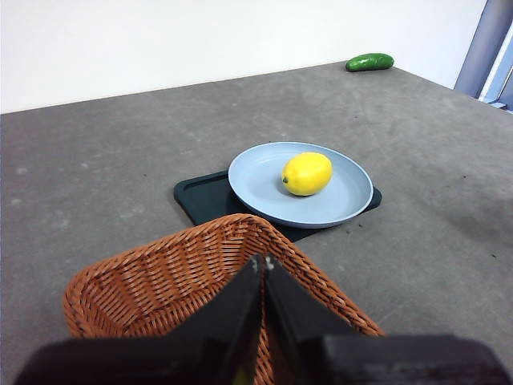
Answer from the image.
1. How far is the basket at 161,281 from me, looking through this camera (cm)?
Estimated at 34.3 centimeters.
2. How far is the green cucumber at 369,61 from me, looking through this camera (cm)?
Estimated at 99.3 centimeters.
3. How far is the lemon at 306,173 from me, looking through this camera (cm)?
Estimated at 49.2 centimeters.
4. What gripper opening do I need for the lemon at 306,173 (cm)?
Something like 7.0 centimeters.
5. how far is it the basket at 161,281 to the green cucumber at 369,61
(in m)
Looks like 0.874 meters.
